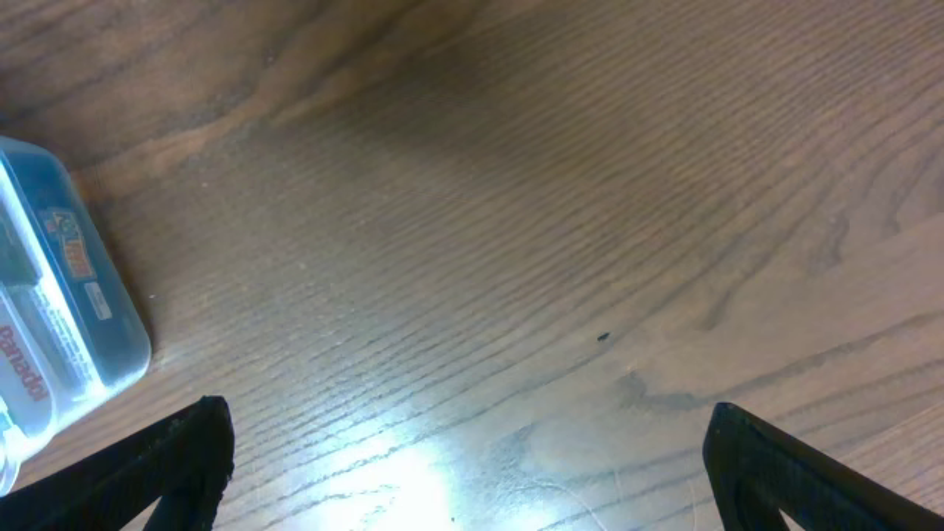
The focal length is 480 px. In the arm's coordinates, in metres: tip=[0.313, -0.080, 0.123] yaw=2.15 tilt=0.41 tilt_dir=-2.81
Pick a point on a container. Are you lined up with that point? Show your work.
Container: at (74, 337)
Where the gripper would land: (438, 328)
Error right in the picture: about -0.142 m
Error up in the picture: about 0.002 m
Picture right, in the arm's axes = (cos(yaw), sin(yaw)) = (cos(2.15), sin(2.15)) = (-0.547, 0.837)
Picture up, in the arm's axes = (-sin(yaw), cos(yaw)) = (-0.837, -0.547)
Move = error right * picture right + error up * picture up = -0.142 * (-0.547, 0.837) + 0.002 * (-0.837, -0.547) = (0.076, -0.120) m
Goal = tip + move = (0.313, -0.080) + (0.076, -0.120) = (0.389, -0.200) m
Length of the move = sqrt(0.076^2 + (-0.120)^2) = 0.142 m
Lined up (within 0.02 m)? 0.142 >= 0.02, so no
